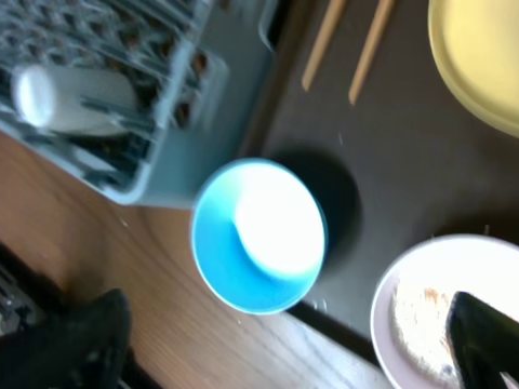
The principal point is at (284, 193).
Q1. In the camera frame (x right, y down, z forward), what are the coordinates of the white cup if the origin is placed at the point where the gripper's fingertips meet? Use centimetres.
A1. (-20.4, -12.8, 21.0)

